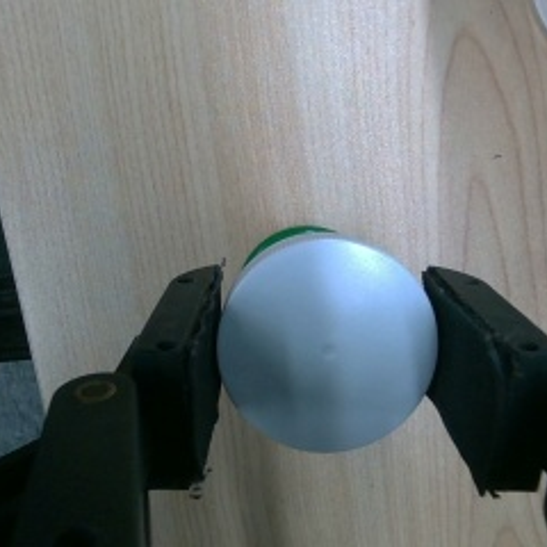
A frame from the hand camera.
Could you tell me the width of the round silvery-white cap near column 322, row 343? A rough figure will do. Approx. 38 mm.
I want to know how far the round silvery-white cap near column 322, row 343 is from the camera. A rough figure will do. Approx. 85 mm.
